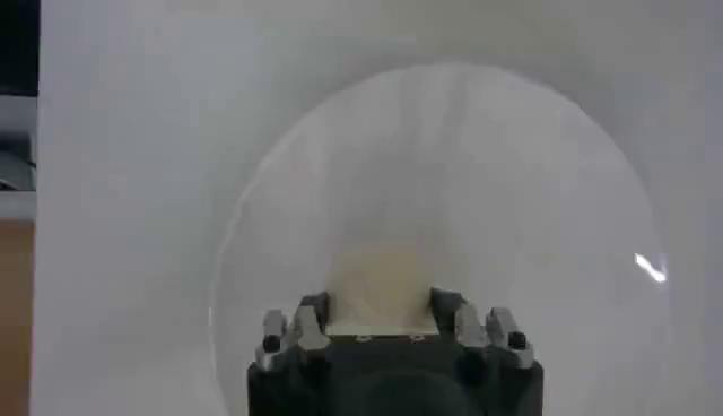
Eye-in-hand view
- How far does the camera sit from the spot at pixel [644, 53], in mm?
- ~284 millimeters
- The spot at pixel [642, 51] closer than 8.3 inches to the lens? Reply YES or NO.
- NO
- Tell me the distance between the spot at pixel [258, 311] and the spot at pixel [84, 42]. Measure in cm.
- ~19.2 centimeters
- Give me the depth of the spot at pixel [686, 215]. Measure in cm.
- ~28.8 centimeters
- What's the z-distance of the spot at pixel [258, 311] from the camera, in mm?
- ~226 millimeters
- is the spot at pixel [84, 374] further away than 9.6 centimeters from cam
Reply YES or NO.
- YES
